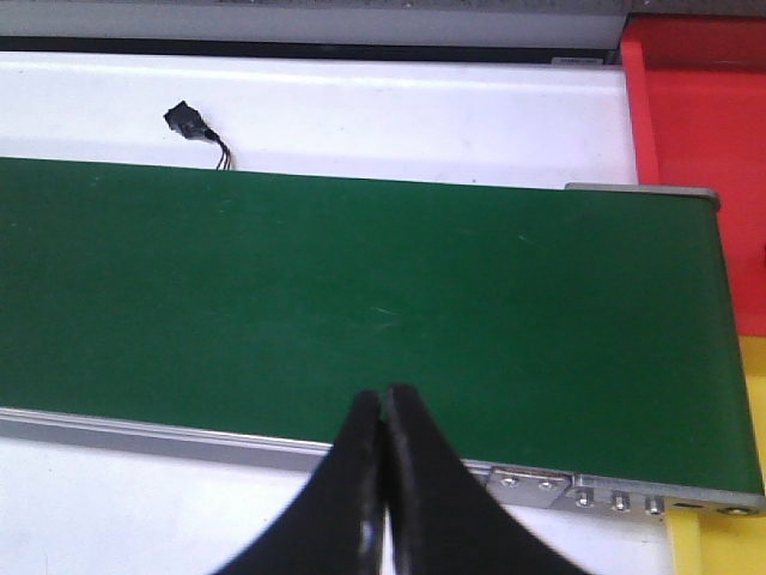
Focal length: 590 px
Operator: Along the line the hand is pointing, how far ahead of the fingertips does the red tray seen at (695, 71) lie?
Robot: Approximately 14.4 in
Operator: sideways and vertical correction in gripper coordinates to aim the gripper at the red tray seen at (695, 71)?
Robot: 8.9 in right and 2.2 in up
